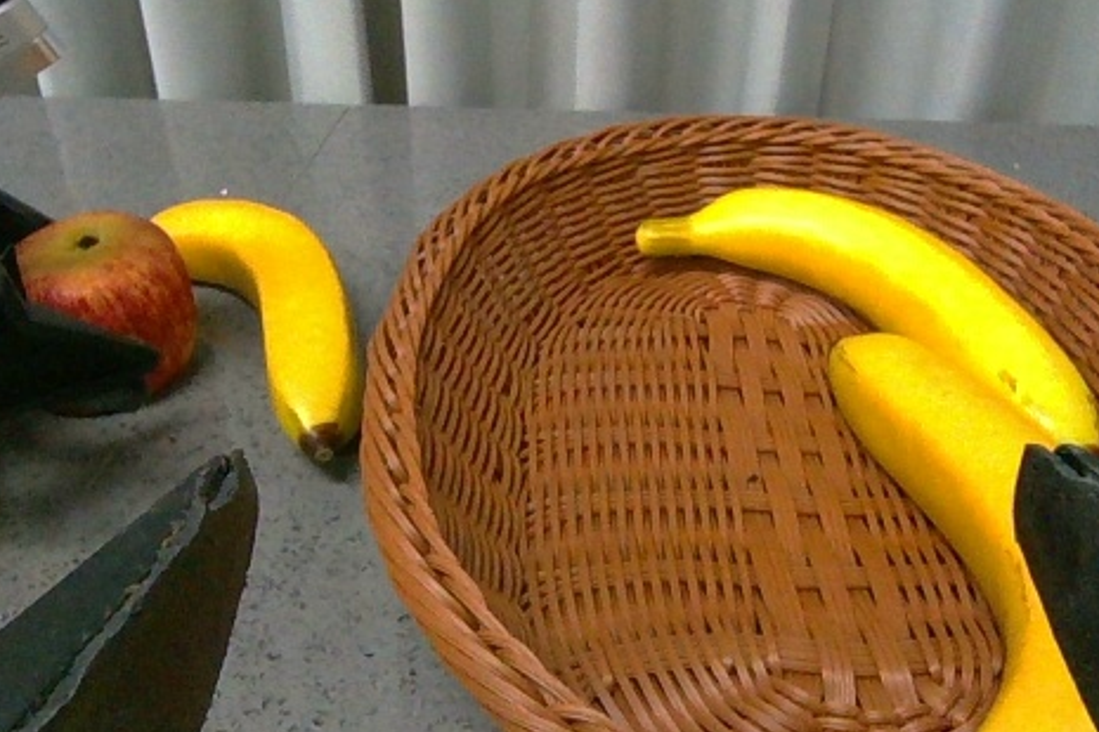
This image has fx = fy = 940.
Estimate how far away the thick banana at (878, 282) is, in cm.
35.9
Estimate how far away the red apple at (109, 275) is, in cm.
34.4
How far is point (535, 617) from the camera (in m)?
0.255
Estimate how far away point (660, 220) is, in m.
0.403
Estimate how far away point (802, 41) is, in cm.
62.3
